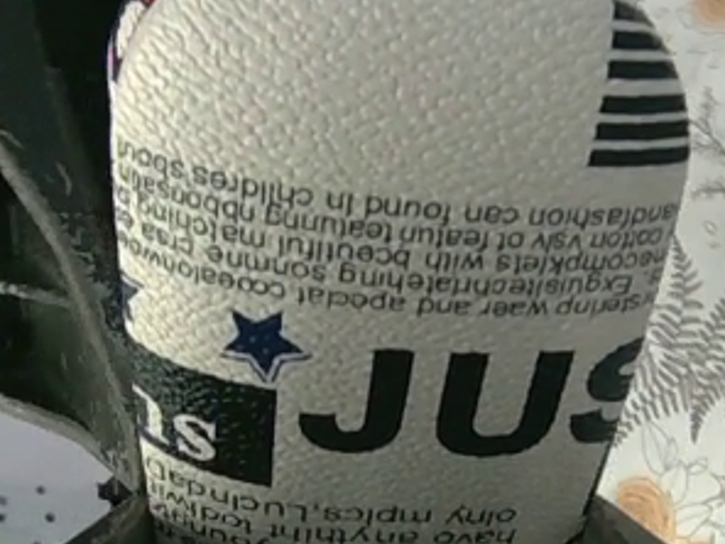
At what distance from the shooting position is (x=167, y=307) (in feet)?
0.35

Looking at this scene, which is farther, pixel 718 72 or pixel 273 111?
pixel 718 72

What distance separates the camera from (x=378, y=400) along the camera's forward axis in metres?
0.11

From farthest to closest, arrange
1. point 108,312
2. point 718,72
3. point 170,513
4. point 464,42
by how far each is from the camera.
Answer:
point 718,72, point 108,312, point 170,513, point 464,42

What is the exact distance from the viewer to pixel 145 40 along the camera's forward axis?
0.10 meters

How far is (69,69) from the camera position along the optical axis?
8.45 inches

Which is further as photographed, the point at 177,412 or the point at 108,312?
the point at 108,312

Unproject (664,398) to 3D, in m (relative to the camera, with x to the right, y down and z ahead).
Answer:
(0.128, 0.054, 0.402)

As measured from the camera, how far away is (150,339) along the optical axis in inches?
4.38

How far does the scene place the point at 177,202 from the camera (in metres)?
0.10

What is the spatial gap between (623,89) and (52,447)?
0.87 m

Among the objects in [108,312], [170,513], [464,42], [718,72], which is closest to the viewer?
[464,42]

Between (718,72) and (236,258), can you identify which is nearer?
(236,258)

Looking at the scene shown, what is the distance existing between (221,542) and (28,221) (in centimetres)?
8.6

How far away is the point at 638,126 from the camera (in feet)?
0.32

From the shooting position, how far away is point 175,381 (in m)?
0.11

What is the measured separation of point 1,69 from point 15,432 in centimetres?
76.2

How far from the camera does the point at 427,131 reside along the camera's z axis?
0.315ft

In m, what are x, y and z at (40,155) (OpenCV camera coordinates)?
(-0.053, -0.019, 0.161)

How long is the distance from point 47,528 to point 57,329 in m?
0.41

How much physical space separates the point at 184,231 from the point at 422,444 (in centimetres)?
3.7

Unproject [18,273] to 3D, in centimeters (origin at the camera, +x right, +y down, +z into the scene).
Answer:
(-6.6, 0.1, 18.7)
